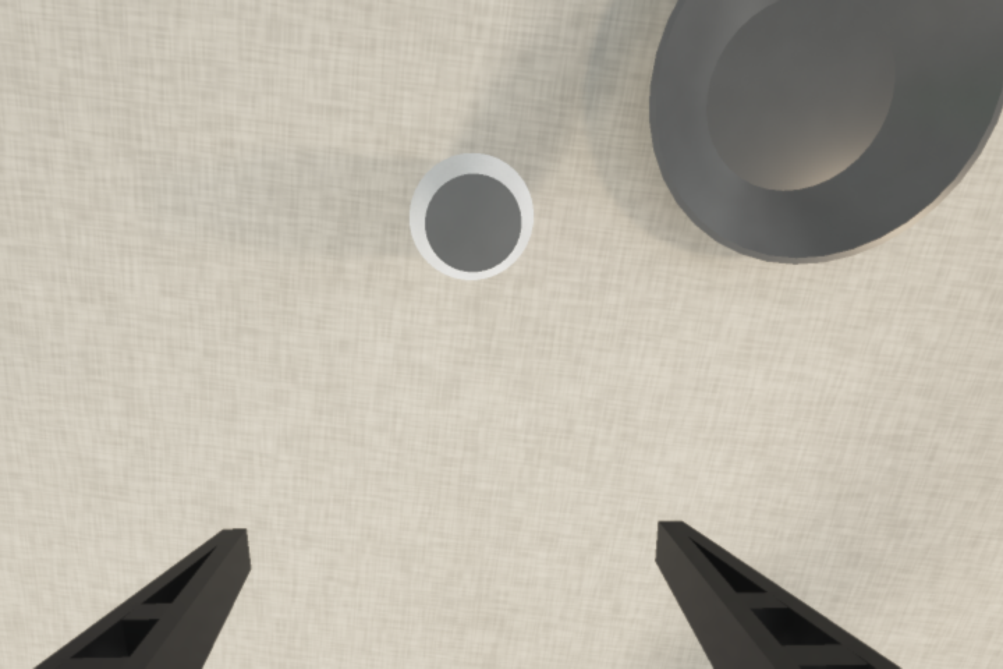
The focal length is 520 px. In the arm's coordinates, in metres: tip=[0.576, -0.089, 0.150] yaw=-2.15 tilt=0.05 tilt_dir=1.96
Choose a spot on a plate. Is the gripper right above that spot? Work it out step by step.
Plate: at (823, 116)
Going straight down, the gripper lands at: (458, 327)
Gap right in the picture ≈ 0.174 m
Gap up in the picture ≈ 0.102 m
Picture right, in the arm's axes = (cos(yaw), sin(yaw)) = (cos(-2.15), sin(-2.15)) = (-0.547, -0.837)
Picture up, in the arm's axes = (-sin(yaw), cos(yaw)) = (0.837, -0.547)
Move = gap right × picture right + gap up × picture up = 0.174 × (-0.547, -0.837) + 0.102 × (0.837, -0.547) = (-0.010, -0.201) m
New position = tip + move = (0.576, -0.089) + (-0.010, -0.201) = (0.566, -0.290) m
Length of the move = √((-0.010)² + (-0.201)²) = 0.201 m
Lined up (within 0.02 m)? 0.201 ≥ 0.02, so no
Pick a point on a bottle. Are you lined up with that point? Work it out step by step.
Bottle: at (471, 216)
Going straight down, the gripper lands at: (458, 327)
Gap right in the picture ≈ 0.006 m
Gap up in the picture ≈ 0.064 m
Picture right, in the arm's axes = (cos(yaw), sin(yaw)) = (cos(-2.15), sin(-2.15)) = (-0.547, -0.837)
Picture up, in the arm's axes = (-sin(yaw), cos(yaw)) = (0.837, -0.547)
Move = gap right × picture right + gap up × picture up = 0.006 × (-0.547, -0.837) + 0.064 × (0.837, -0.547) = (0.050, -0.040) m
New position = tip + move = (0.576, -0.089) + (0.050, -0.040) = (0.626, -0.129) m
Length of the move = √(0.050² + (-0.040)²) = 0.064 m
Lined up (within 0.02 m)? 0.064 ≥ 0.02, so no
